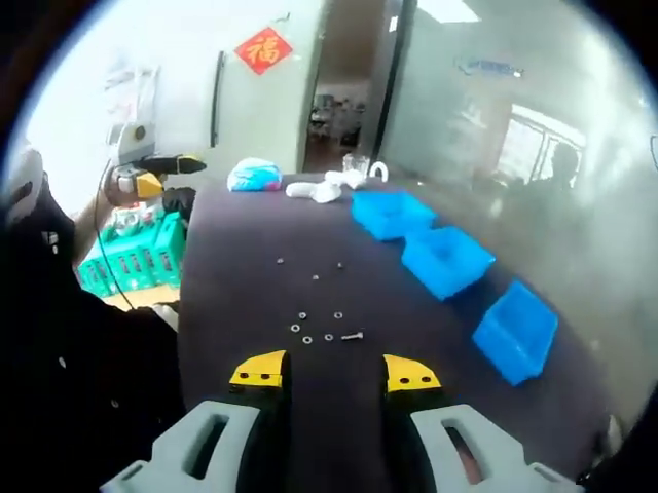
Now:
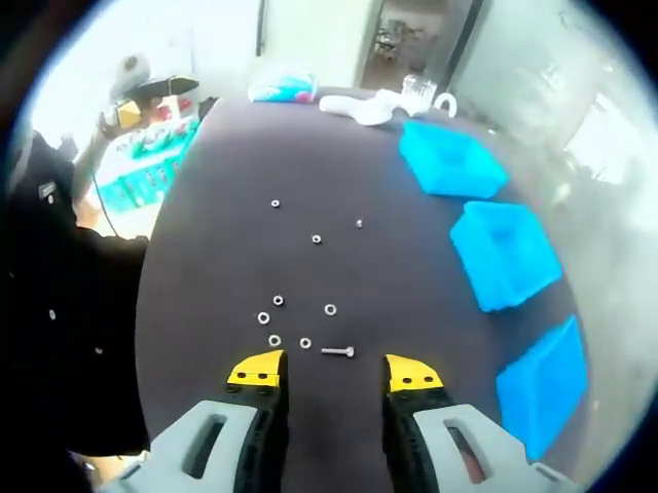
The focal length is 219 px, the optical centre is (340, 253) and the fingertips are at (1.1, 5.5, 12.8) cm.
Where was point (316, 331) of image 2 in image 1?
[333, 328]
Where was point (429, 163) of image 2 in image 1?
[376, 219]
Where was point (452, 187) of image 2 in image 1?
[397, 231]
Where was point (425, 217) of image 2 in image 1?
[382, 255]
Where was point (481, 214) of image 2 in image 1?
[420, 240]
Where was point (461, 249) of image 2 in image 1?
[412, 267]
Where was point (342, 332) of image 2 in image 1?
[351, 327]
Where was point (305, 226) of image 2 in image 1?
[304, 272]
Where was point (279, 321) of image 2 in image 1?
[306, 328]
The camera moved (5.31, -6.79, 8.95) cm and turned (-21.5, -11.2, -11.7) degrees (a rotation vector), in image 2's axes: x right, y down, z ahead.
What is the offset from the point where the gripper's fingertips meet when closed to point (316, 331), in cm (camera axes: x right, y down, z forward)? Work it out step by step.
In image 1: (333, 328)
Lens distortion: small
Without the rotation = (333, 328) rotated by (21.5, 11.2, 11.7) degrees = (369, 245)
Shift in y = 245 − 331 = -86 px
Pixels from centre = 245 − 253 = -8 px
Depth = (focal length × move down − pixels from centre × move ahead) / shift = (219 × (-6.79) − (-8) × 8.95) / (-86) = (-1487.01 − (-71.6)) / (-86) = -1415.41 / (-86) = 16.5 cm
Right of the camera ≈ -1.9 cm
Down from the camera ≈ 6.2 cm
Offset = (right, down, depth) − fingertips = (-1.9, 6.2, 16.5) − (1.1, 5.5, 12.8) = (-3.0, 0.7, 3.7) cm
Between the fingers? no
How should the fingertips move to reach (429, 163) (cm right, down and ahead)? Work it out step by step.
In image 1: (376, 219)
Lens distortion: too large to triangulate
Estimated depth ≈ 26.1 cm
Right of the camera ≈ 12.1 cm
Down from the camera ≈ -12.2 cm
Offset = (right, down, depth) − fingertips = (12.1, -12.2, 26.1) − (1.1, 5.5, 12.8) = (11.0, -17.7, 13.3) cm
Between the fingers? no
